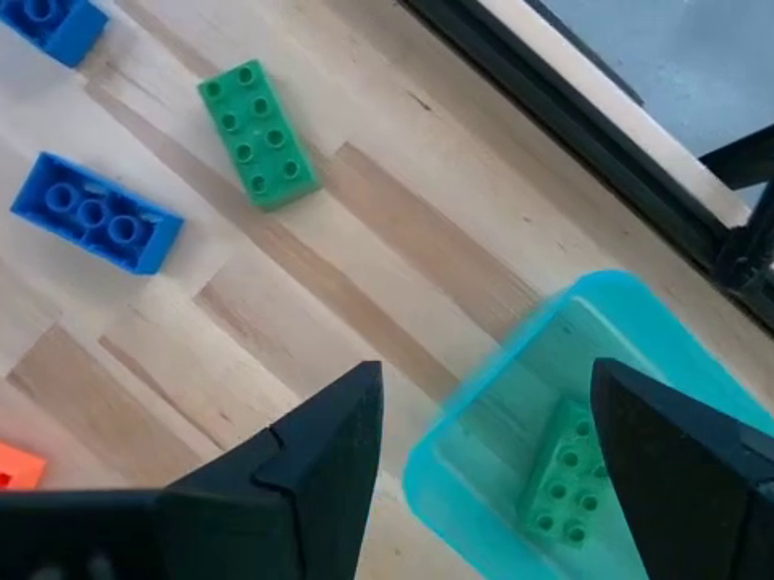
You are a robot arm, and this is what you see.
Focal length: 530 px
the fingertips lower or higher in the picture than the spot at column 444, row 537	higher
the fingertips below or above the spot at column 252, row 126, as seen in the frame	below
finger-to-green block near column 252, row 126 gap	19 cm
